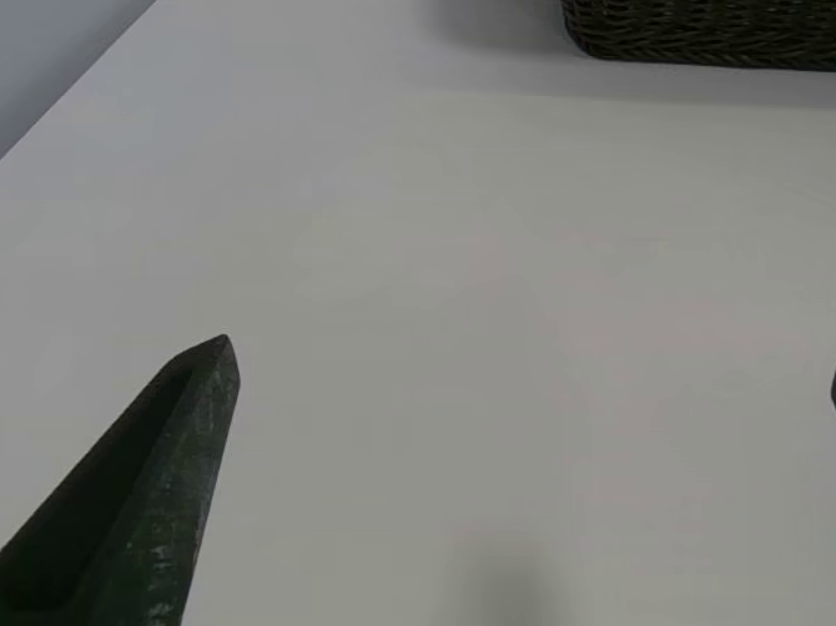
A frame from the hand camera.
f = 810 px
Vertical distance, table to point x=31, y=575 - 10.9 cm
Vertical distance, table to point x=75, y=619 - 11.0 cm
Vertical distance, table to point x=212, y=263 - 0.0 cm
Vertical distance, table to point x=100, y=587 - 10.9 cm
